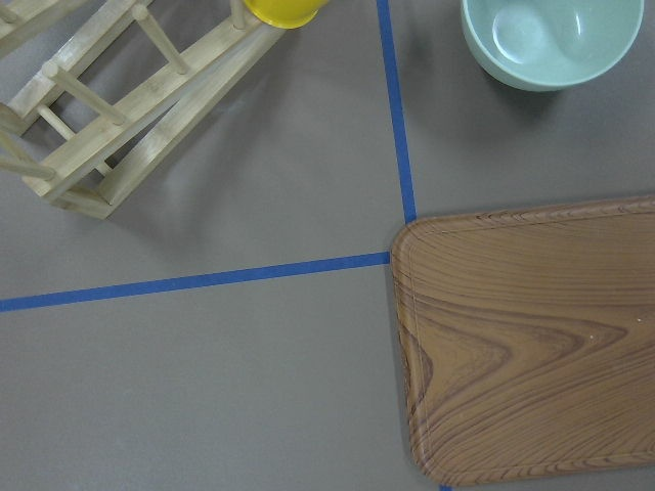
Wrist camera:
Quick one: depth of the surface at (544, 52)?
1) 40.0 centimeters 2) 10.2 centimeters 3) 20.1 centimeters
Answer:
1) 40.0 centimeters
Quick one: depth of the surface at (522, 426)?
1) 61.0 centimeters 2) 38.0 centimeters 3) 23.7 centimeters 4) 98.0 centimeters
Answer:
2) 38.0 centimeters
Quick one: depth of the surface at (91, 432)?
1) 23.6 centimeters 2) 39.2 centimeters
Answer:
2) 39.2 centimeters
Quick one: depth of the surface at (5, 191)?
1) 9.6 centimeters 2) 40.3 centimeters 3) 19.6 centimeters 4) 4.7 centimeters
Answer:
2) 40.3 centimeters
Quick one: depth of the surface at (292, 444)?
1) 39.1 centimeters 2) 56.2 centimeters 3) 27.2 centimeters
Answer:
1) 39.1 centimeters
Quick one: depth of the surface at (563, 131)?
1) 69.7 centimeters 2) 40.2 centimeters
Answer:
2) 40.2 centimeters
